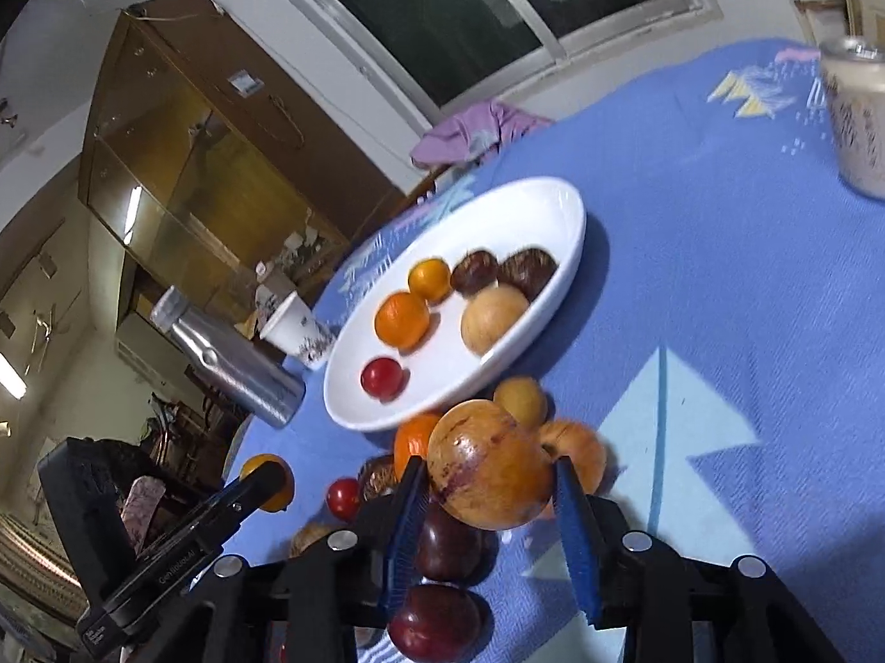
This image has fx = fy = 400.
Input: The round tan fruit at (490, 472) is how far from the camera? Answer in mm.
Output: 114 mm.
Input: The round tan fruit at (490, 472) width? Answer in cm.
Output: 4.3 cm.
